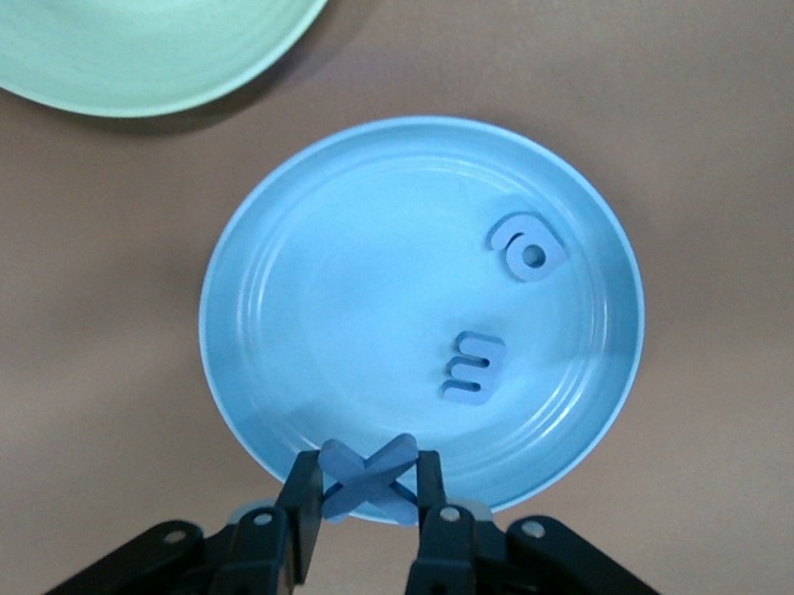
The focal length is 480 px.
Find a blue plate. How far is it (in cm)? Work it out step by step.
Location: (354, 265)
Endpoints: (207, 277), (642, 336)
Size in pixels = √((642 - 207)² + (336 - 277)²) = 439 px
True size ≈ 19.1 cm
Distance from the camera = focal length · true size / size in pixels = 480 · 19.1 / 439 = 20.9 cm
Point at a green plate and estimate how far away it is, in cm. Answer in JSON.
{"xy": [119, 58], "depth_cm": 18.9}
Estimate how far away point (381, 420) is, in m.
0.250
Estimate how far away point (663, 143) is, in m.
0.211
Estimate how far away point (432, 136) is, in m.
0.191
